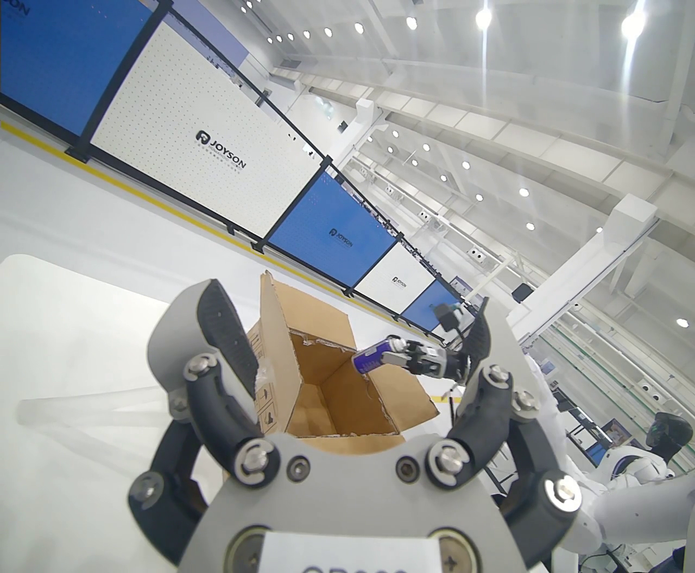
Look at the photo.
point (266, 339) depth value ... 0.45 m
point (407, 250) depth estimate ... 3.87 m
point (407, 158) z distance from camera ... 10.72 m
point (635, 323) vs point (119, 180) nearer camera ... Point (119, 180)
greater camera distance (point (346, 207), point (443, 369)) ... Point (346, 207)
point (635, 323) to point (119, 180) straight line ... 12.75 m
